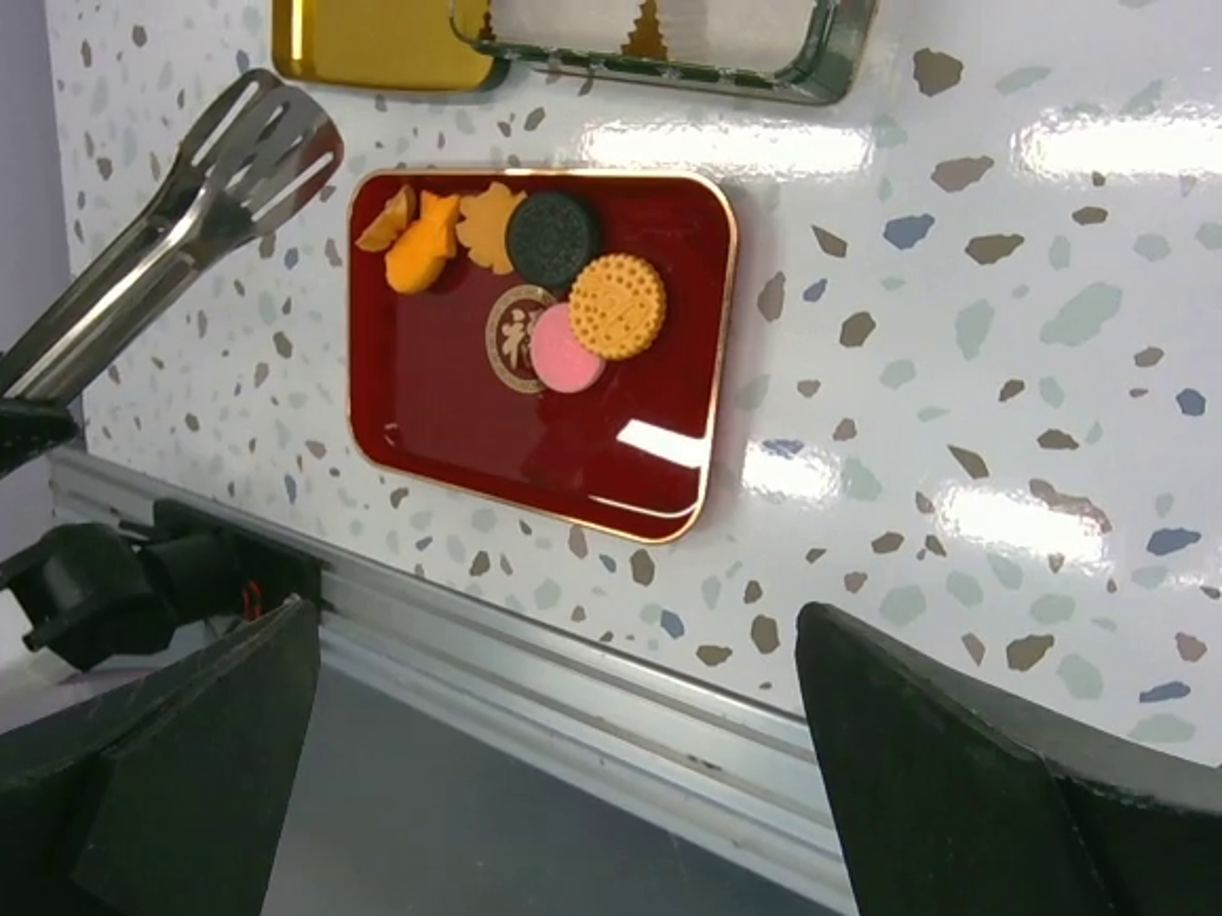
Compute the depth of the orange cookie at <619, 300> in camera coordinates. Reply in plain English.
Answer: I'd say 38.3cm.
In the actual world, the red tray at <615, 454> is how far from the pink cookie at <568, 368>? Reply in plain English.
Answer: Roughly 4.9cm.
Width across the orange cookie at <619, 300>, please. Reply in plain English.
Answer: 4.6cm
